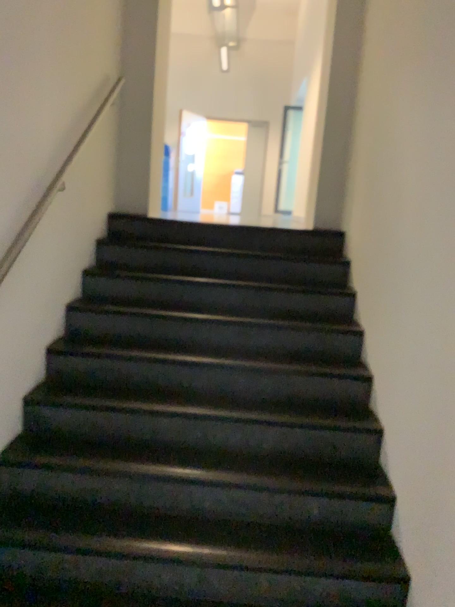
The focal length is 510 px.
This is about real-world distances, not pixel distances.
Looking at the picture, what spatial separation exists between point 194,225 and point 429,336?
6.84ft

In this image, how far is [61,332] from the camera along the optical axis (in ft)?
9.03

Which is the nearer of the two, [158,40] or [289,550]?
[289,550]

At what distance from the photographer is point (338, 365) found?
2721 mm

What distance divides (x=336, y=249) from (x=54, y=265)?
1.91m

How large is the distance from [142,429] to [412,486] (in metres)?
1.19

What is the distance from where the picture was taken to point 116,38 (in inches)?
137

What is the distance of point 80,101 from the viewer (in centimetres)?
276

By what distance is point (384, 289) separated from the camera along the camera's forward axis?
2451mm

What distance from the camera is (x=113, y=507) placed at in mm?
2100

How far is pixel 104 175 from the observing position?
3369 millimetres

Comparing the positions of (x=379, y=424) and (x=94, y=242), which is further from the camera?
(x=94, y=242)

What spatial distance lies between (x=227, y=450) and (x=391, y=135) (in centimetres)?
172

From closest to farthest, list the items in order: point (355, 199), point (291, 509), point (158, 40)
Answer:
point (291, 509), point (355, 199), point (158, 40)

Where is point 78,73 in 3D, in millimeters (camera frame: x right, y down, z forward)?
(-785, -1180, 2699)

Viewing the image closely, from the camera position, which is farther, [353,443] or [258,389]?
[258,389]

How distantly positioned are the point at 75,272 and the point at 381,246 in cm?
170

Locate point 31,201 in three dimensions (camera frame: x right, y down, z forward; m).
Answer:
(-0.85, -0.41, 2.21)

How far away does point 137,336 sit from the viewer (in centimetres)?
280

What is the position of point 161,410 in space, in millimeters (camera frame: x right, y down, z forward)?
(-310, 537, 2420)

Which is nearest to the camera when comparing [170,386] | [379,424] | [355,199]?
[379,424]

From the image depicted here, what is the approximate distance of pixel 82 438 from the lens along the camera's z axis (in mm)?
2336

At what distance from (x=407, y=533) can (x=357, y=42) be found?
3139mm
